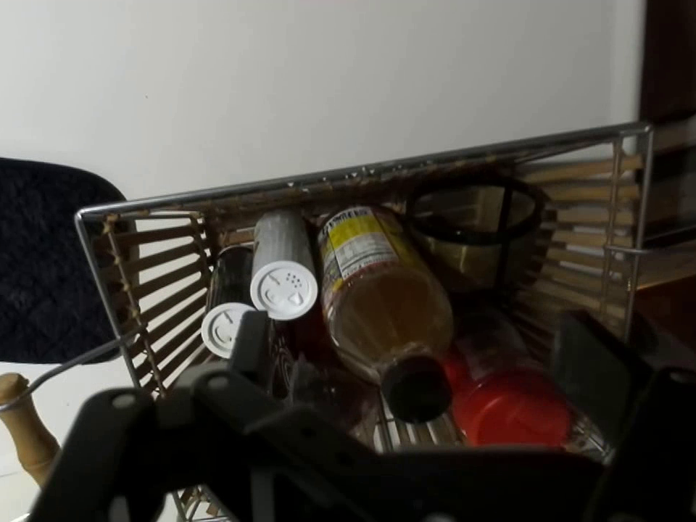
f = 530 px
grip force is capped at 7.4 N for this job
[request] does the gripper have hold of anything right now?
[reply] it doesn't look like it, there's nothing clearly held between its fingers.
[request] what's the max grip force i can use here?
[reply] 7.4 N
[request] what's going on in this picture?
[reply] a dark gripper is over a wire and wood-slat basket holding two shakers with white lids, a bottle of amber liquid, a container with a red lid and a dark-rimmed see-through vessel.
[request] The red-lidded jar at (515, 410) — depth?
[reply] 13.4 inches.
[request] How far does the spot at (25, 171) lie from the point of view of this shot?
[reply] 14.0 inches.
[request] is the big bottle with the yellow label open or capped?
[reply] it's capped, with a dark lid on.
